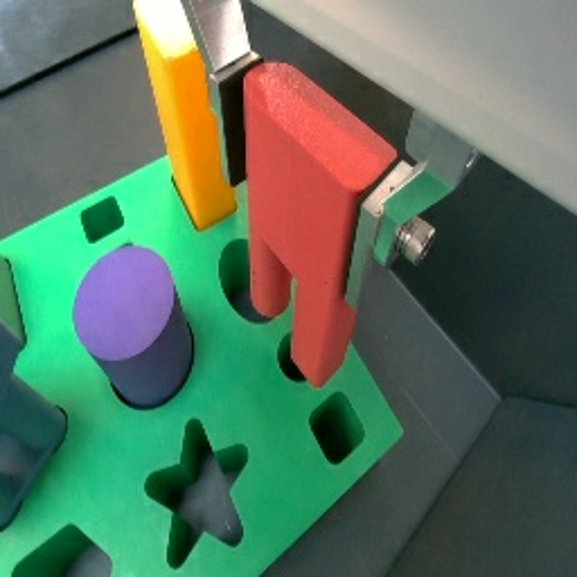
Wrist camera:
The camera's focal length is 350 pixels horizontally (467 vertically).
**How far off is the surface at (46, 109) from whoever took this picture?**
0.375 meters

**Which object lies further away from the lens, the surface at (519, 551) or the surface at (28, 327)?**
the surface at (28, 327)

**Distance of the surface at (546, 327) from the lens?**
0.230 meters

